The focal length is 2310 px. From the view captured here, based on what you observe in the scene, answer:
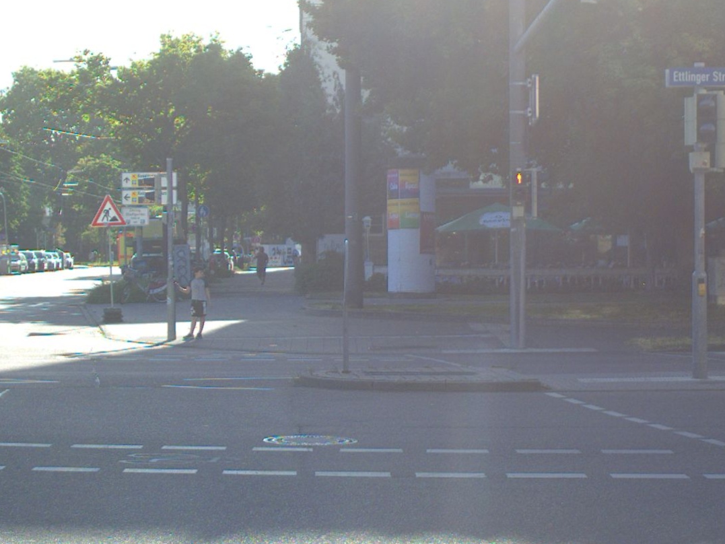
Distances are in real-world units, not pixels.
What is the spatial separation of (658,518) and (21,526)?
3.88m

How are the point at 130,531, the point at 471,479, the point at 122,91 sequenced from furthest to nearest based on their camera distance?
the point at 122,91
the point at 471,479
the point at 130,531

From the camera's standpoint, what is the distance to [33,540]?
12633 mm

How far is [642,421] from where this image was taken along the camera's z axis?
819 inches

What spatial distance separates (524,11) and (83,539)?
3426 centimetres

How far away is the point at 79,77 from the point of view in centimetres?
7867

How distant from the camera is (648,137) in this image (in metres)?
47.9

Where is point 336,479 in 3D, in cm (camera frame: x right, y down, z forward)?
(-18, 145, 1622)

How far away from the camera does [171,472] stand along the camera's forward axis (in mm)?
16374

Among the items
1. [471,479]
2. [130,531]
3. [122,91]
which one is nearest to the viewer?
[130,531]

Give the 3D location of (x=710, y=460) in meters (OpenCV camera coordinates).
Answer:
(2.68, 1.44, 17.80)

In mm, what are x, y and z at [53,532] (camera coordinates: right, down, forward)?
(-1737, 1457, 12935)

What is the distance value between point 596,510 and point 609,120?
30834 millimetres

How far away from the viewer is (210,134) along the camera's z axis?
76.7 meters

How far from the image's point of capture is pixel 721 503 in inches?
590

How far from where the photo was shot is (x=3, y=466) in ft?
54.1

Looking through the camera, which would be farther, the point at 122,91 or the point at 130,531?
the point at 122,91

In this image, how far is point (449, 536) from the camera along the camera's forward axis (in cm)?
1302

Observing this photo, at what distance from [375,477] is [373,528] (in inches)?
116

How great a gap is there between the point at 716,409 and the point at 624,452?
12.9 ft

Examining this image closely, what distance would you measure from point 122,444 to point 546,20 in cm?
2818
